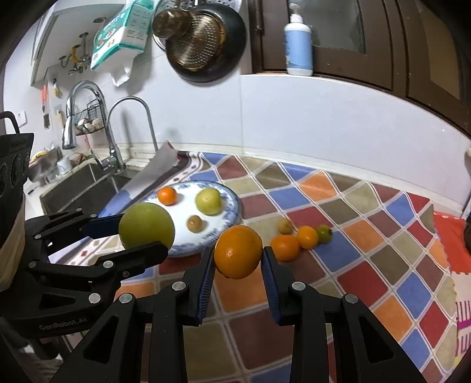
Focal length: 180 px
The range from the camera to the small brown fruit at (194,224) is 0.287 m.
